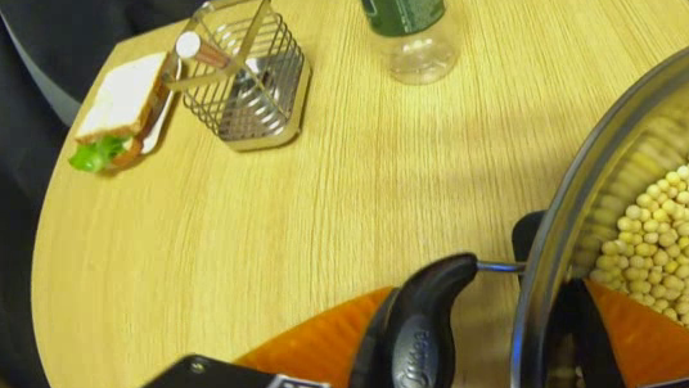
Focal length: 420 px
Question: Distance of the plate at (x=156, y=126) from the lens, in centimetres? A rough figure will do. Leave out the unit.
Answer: 37

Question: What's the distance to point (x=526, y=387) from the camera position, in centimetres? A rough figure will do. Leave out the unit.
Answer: 10

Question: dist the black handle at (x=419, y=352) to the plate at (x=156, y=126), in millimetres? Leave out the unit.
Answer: 353

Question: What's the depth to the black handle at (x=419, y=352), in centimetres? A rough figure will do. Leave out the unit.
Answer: 11

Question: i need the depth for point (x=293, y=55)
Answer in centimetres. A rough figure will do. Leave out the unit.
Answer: 31

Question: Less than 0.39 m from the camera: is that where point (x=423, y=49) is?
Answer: yep

